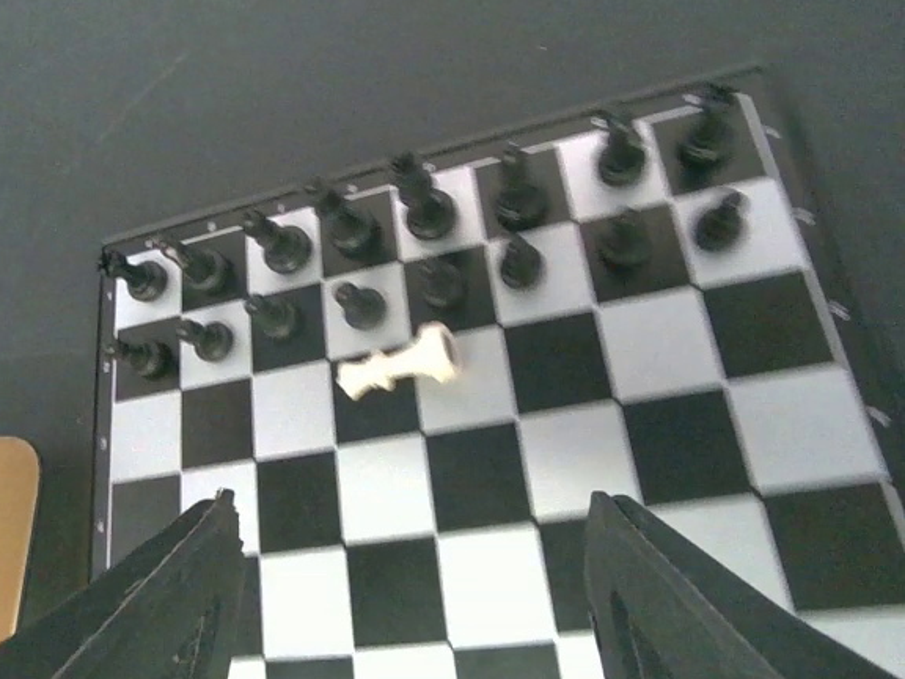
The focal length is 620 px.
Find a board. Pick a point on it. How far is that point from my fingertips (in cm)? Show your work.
Where the fingertips would meet: pixel (413, 530), depth ≈ 9.6 cm
Board: pixel (704, 385), depth ≈ 18.5 cm
Ahead = object depth − fingertip depth = 18.5 − 9.6 = 8.9 cm
Right of the fingertips ≈ 9.1 cm
Down from the fingertips ≈ -1.2 cm
Straight-line distance = √(ahead² + right² + down²) = √(8.9² + 9.1² + (-1.2)²) = 12.8 cm
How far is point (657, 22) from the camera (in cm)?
24.3
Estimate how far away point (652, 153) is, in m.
0.211
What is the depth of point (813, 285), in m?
0.185
